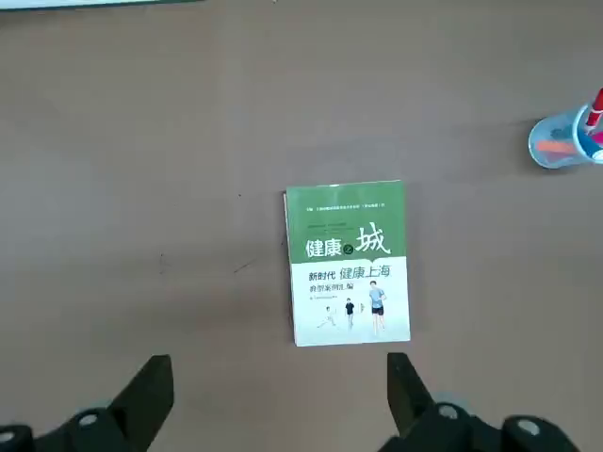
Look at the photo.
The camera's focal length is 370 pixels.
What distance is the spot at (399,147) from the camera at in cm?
57.7 cm.

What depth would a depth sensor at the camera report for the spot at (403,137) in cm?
57.7 cm.

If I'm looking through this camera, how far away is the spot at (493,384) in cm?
60.0 cm.

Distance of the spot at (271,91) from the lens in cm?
56.8 cm.

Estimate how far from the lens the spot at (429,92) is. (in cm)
57.4 cm.

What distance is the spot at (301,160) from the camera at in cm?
57.5 cm.

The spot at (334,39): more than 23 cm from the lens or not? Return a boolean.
True

